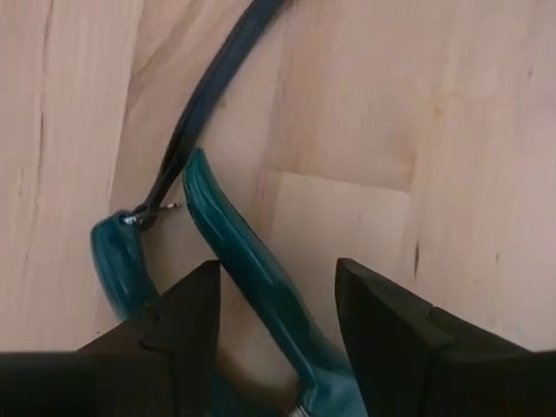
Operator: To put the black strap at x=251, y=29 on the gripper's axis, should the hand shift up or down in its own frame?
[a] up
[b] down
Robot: [a]
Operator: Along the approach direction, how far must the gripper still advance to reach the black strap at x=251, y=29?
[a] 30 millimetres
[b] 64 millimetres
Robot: [a]
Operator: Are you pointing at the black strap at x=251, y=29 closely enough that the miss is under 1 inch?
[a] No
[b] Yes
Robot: [a]
